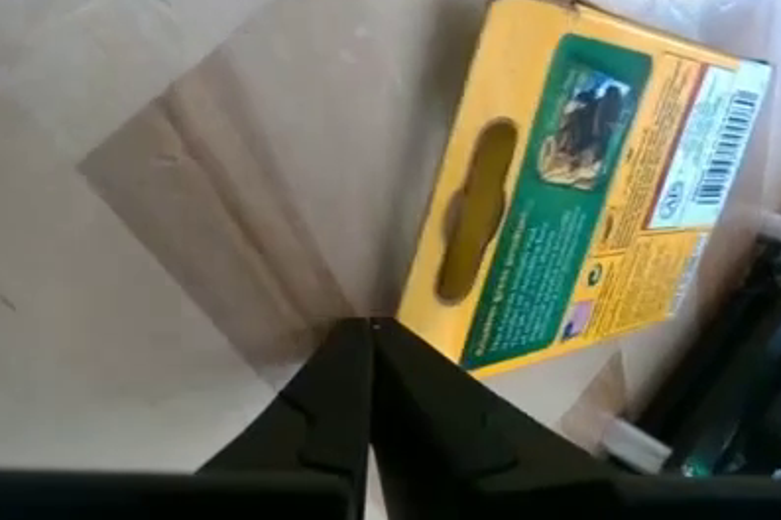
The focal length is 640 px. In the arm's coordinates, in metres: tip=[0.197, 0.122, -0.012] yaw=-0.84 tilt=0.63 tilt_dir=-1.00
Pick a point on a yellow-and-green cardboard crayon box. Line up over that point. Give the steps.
Yellow-and-green cardboard crayon box: pixel (606, 115)
Going straight down, the gripper lands at: (349, 326)
Error right in the image ≈ 0.053 m
Error up in the image ≈ 0.032 m
Image right, in the arm's axes = (cos(yaw), sin(yaw)) = (cos(-0.84), sin(-0.84)) = (0.667, -0.745)
Image up, in the arm's axes = (-sin(yaw), cos(yaw)) = (0.745, 0.667)
Move = error right * image right + error up * image up = 0.053 * (0.667, -0.745) + 0.032 * (0.745, 0.667) = (0.059, -0.018) m
Target = tip + move = (0.197, 0.122) + (0.059, -0.018) = (0.256, 0.104) m
Distance to move = sqrt(0.059^2 + (-0.018)^2) = 0.062 m
Lined up before the move (within 0.02 m)? 0.062 >= 0.02, so no
